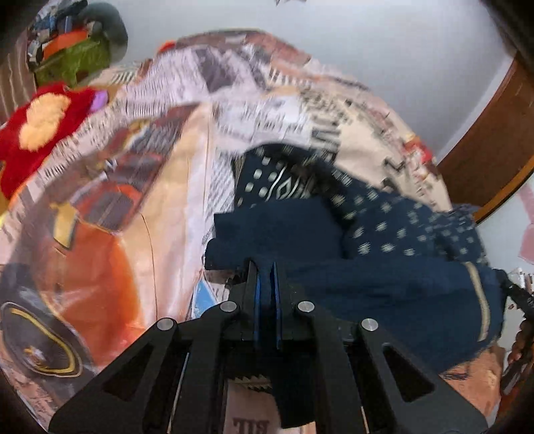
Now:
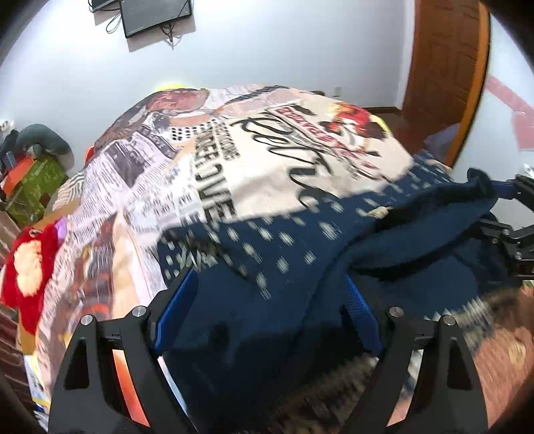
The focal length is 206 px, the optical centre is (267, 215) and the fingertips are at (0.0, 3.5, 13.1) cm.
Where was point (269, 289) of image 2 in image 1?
[370, 244]
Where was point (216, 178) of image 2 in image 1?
[329, 128]
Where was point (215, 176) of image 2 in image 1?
[329, 126]
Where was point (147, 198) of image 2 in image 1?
[253, 106]
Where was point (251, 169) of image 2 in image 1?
[361, 140]
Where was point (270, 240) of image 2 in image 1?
[373, 203]
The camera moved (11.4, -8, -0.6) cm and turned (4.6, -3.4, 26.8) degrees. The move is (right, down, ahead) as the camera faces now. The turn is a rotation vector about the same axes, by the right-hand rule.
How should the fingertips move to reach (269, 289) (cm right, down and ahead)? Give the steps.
Same point in image 1: (370, 244)
Lens distortion: too large to triangulate
Estimated depth ≈ 18.5 cm
Right of the camera ≈ 0.2 cm
Down from the camera ≈ 7.0 cm
From the fingertips = (right, down, depth) − fingertips = (0.2, 7.0, 18.5) − (0.0, 3.5, 13.1) = (0.2, 3.5, 5.4) cm
Would the fingertips close on that exact spot? no
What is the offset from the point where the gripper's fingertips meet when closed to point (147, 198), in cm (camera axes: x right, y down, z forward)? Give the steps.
Same point in image 1: (253, 106)
Lens distortion: too large to triangulate
Estimated depth ≈ 27.1 cm
Right of the camera ≈ -18.1 cm
Down from the camera ≈ -2.6 cm
From the fingertips = (right, down, depth) − fingertips = (-18.1, -2.6, 27.1) − (0.0, 3.5, 13.1) = (-18.1, -6.1, 14.0) cm
Would the fingertips close on that exact spot? no
